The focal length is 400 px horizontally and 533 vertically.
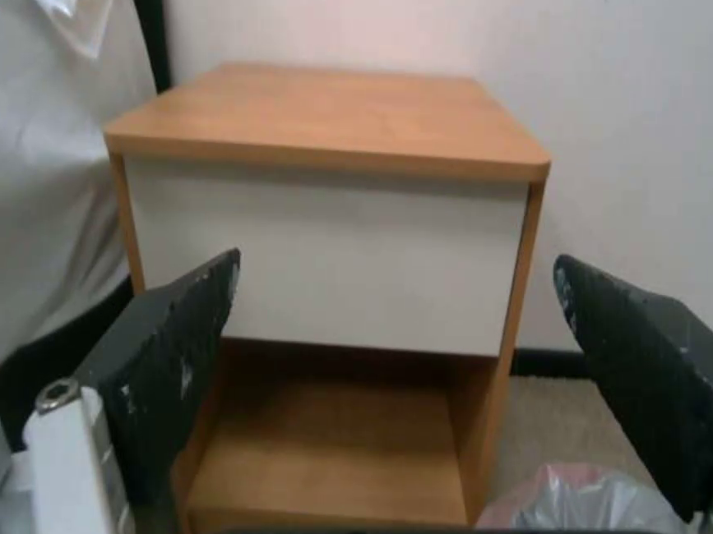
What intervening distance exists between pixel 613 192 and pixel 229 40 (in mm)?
661

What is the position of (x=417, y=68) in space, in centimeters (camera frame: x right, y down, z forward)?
(9.5, -23.2, 61.5)

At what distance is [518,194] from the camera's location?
0.344m

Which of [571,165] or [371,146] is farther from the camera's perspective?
[571,165]

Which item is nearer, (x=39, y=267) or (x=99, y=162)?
(x=39, y=267)

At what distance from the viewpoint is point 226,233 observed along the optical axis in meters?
0.374

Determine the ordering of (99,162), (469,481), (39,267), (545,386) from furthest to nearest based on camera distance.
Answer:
(545,386) > (469,481) > (99,162) > (39,267)

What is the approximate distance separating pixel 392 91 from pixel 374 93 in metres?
0.028

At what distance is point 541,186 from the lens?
34.0 cm

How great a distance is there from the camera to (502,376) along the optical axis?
1.393 ft

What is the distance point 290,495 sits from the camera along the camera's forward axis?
53.9cm

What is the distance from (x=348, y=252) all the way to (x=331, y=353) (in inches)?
15.15

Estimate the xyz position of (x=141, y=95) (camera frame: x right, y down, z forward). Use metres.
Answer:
(-0.287, -0.172, 0.534)

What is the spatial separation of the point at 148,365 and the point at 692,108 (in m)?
0.808

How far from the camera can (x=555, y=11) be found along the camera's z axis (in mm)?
578

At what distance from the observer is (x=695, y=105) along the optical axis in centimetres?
60.9

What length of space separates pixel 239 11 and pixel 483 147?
447 mm

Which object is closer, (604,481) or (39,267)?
(604,481)

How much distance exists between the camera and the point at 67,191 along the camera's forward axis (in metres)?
0.383

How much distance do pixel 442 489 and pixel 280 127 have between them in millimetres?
419

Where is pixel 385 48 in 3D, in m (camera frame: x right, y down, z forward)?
(0.045, -0.254, 0.612)

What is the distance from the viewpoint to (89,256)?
412 mm

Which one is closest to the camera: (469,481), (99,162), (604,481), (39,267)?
(604,481)
